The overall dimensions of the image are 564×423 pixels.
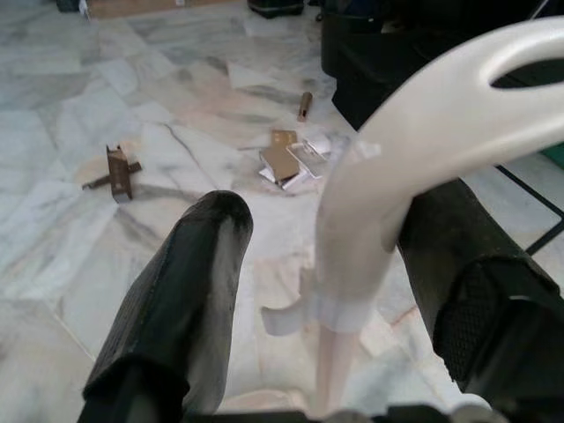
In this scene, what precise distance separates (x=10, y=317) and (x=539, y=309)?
1.047 m

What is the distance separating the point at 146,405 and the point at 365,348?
0.776 metres

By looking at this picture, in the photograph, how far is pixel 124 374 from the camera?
0.283 feet

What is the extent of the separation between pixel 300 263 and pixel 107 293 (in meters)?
0.478

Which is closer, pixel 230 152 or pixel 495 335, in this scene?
pixel 495 335

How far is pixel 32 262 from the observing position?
92.1cm

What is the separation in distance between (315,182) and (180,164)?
0.445 meters

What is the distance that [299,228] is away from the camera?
0.985 meters

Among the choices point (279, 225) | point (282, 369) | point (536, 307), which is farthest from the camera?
point (279, 225)

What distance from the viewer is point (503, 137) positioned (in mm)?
89

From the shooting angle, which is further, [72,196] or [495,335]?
[72,196]

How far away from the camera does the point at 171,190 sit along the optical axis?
1.081m

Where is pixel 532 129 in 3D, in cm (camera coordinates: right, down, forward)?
(6.1, -1.9, 8.6)

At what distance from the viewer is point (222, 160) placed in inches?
46.16

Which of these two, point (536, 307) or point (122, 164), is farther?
point (122, 164)

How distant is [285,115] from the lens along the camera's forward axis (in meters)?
1.345

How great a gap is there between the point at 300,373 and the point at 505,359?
719 millimetres

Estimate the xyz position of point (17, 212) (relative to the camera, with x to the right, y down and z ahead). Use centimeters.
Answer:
(-77.0, 2.1, 103.0)

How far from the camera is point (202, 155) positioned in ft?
3.908

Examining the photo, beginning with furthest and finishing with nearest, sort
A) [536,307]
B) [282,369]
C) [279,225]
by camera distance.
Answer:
[279,225]
[282,369]
[536,307]

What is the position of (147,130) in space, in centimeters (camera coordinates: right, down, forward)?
(-49.0, -27.2, 129.1)

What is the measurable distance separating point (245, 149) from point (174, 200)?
1.000 feet

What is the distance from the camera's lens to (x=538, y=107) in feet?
0.280
